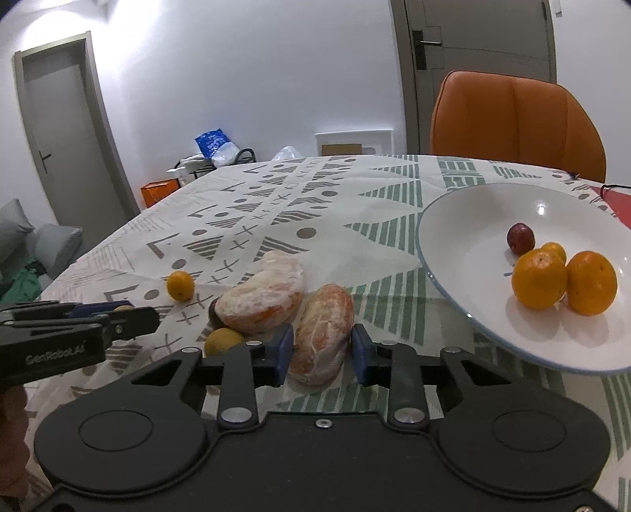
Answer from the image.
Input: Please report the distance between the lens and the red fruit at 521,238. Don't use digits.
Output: nineteen centimetres
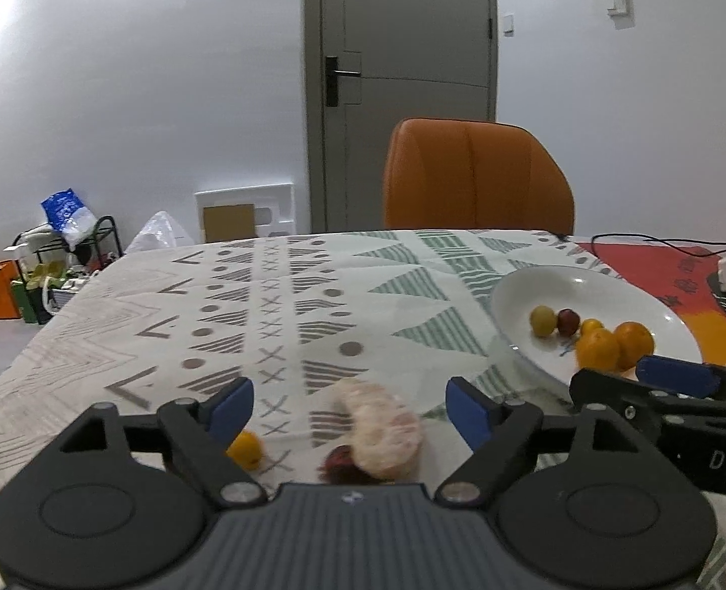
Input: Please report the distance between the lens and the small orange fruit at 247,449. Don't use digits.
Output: nineteen centimetres
